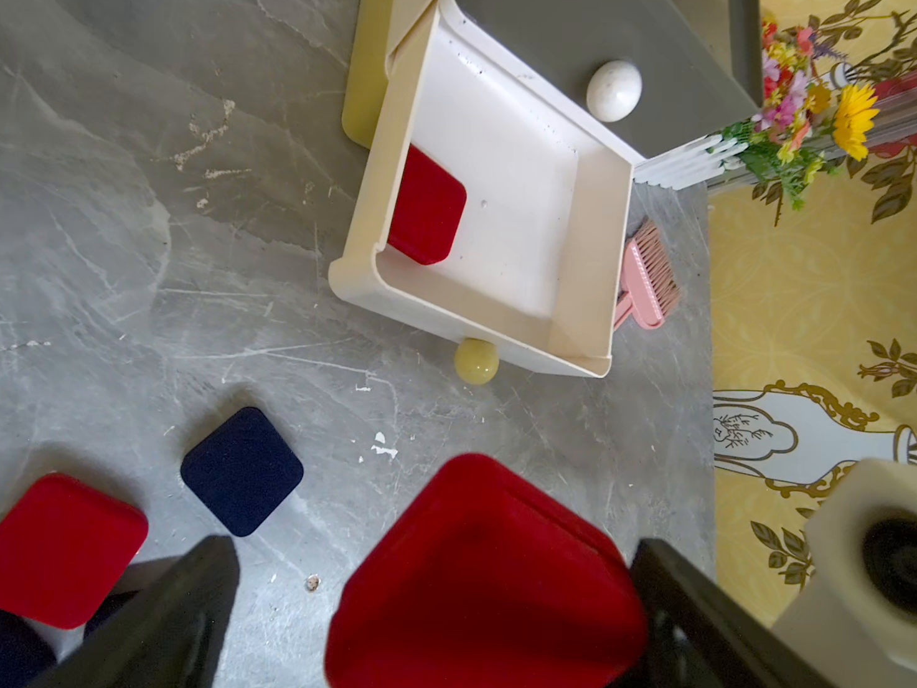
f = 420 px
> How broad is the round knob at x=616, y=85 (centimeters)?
~2.8 centimeters.
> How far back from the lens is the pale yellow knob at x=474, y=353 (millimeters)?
~259 millimeters.
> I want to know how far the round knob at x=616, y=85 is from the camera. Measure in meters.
~0.228 meters.
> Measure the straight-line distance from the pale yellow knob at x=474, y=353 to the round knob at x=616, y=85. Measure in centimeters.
~16.0 centimeters.
